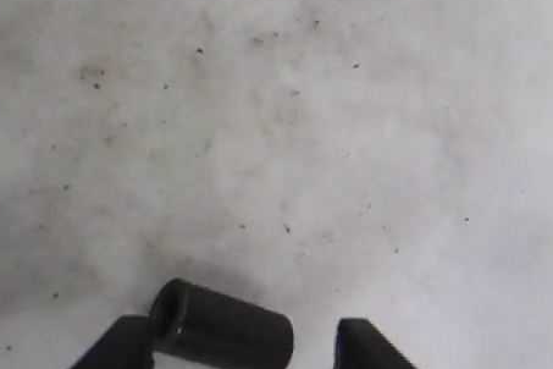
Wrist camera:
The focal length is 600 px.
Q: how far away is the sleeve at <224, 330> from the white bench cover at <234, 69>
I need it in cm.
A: approximately 6.8cm
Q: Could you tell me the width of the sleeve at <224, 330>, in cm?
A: approximately 1.7cm
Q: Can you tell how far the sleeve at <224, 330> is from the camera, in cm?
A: approximately 14.4cm
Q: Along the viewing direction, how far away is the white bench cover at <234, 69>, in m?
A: approximately 0.162m
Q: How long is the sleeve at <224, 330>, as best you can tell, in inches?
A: approximately 1.5in
